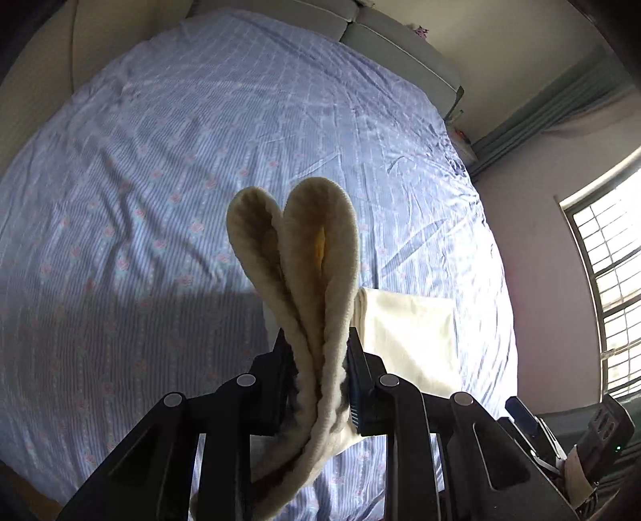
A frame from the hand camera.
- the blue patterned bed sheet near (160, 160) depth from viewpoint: 34.8cm
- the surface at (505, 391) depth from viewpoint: 60.6cm
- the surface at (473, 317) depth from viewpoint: 60.8cm
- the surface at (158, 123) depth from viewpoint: 36.6cm
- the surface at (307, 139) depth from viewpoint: 52.9cm
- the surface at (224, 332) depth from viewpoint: 31.4cm
